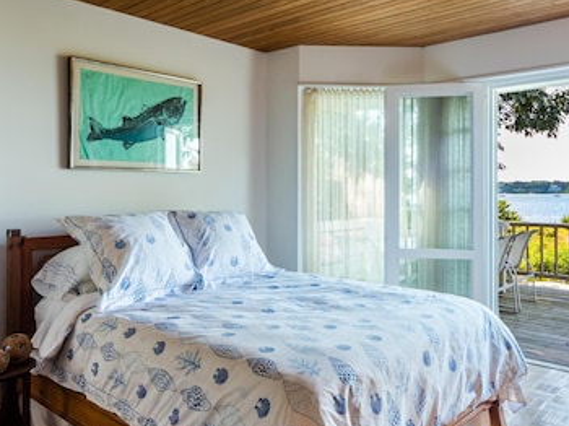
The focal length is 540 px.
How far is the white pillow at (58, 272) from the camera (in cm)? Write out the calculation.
Endpoints: (33, 288), (92, 258)
True size ≈ 34.3 cm
Size in the image = √((92 − 33)² + (288 − 258)²) = 66 px
Depth = focal length × true size / size in the image = 540 × 34.3 / 66 = 280.6 cm
